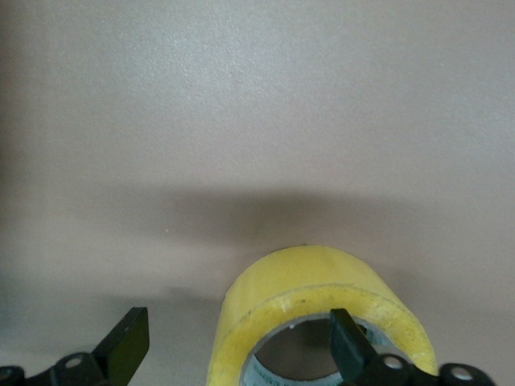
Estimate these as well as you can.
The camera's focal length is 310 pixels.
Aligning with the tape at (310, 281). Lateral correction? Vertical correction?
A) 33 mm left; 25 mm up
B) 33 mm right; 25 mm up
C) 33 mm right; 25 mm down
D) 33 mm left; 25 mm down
B
